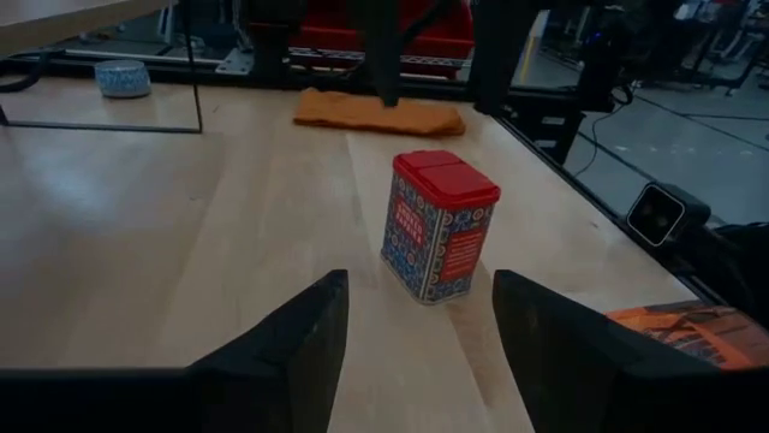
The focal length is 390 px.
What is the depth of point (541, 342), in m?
0.08
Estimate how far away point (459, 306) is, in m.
0.26
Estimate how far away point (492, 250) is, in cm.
31.7
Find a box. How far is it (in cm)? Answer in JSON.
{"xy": [445, 196], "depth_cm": 21.8}
